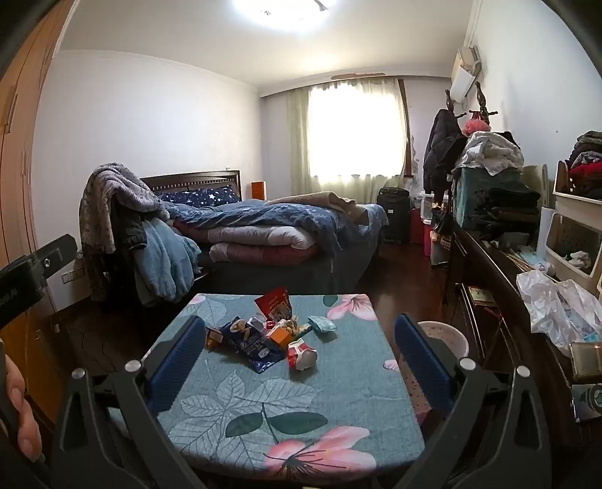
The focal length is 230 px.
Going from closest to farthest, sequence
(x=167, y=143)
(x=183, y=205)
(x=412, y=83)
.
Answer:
1. (x=183, y=205)
2. (x=167, y=143)
3. (x=412, y=83)

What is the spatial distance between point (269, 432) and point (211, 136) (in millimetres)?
3304

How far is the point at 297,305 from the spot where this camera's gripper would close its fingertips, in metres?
0.561

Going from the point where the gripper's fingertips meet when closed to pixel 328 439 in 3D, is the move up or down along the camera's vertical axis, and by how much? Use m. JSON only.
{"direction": "down", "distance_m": 0.252}

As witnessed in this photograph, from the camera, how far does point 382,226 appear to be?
2.273 m

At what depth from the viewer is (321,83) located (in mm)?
2989

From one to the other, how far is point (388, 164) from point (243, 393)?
3.302m

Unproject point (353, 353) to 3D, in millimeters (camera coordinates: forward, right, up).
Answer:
(457, 111, -224)

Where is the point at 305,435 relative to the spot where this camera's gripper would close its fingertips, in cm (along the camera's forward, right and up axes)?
(14.2, 0.5, -24.9)

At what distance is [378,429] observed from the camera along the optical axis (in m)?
0.265

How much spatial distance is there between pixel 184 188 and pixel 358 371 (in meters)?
2.736

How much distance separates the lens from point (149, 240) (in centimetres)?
81.9

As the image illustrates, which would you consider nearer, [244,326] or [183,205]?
[244,326]

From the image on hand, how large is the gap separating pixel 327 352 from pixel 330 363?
3.5 centimetres

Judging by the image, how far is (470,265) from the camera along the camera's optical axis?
955 millimetres

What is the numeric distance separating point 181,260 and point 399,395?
965 millimetres

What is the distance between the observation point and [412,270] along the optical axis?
7.032 feet

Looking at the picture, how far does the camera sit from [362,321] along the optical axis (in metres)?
0.572

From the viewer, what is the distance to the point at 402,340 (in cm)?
9.9

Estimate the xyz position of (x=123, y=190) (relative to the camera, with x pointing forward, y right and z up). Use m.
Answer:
(0.663, -0.675, 0.224)

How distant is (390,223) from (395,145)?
45.17 inches

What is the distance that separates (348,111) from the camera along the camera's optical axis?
117.12 inches

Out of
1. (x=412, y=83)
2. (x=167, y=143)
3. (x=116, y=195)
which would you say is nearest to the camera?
(x=116, y=195)

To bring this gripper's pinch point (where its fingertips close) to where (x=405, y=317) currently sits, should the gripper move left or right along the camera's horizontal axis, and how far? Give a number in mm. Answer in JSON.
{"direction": "right", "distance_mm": 48}

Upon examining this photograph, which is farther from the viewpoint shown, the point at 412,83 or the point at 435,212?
the point at 412,83

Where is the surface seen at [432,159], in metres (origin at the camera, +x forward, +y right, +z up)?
(1.412, 0.965, 0.665)

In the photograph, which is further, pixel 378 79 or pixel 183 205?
pixel 378 79
